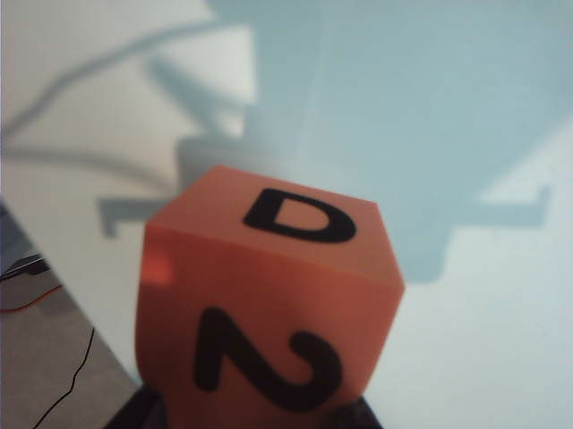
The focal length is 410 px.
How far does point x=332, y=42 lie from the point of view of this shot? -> 0.152 m from the camera.
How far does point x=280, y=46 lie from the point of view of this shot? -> 0.153 m from the camera.
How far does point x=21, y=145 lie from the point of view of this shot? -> 0.170 m from the camera.
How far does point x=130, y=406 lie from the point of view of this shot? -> 0.080 m from the camera.
